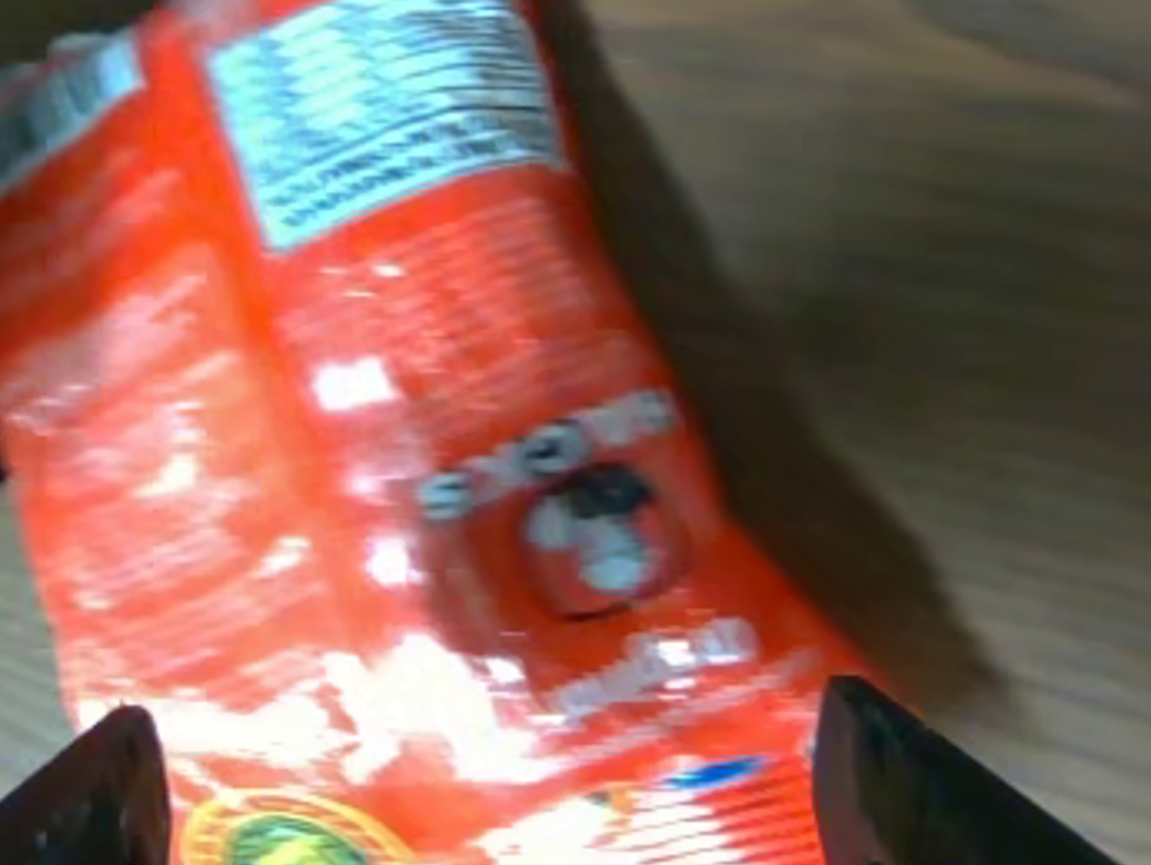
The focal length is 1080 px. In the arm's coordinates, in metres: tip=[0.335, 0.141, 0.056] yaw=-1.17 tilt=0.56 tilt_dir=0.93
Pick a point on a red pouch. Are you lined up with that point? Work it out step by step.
Red pouch: pixel (394, 557)
Going straight down, the gripper lands at: (559, 692)
Gap right in the image ≈ -0.020 m
Gap up in the image ≈ 0.016 m
Image right, in the arm's axes = (cos(yaw), sin(yaw)) = (cos(-1.17), sin(-1.17)) = (0.390, -0.921)
Image up, in the arm's axes = (-sin(yaw), cos(yaw)) = (0.921, 0.390)
Move = gap right · image right + gap up · image up = -0.020 · (0.390, -0.921) + 0.016 · (0.921, 0.390) = (0.007, 0.025) m
Goal = tip + move = (0.335, 0.141) + (0.007, 0.025) = (0.342, 0.166) m
Length of the move = √(0.007² + 0.025²) = 0.026 m
Lined up (within 0.02 m)? 0.026 ≥ 0.02, so no
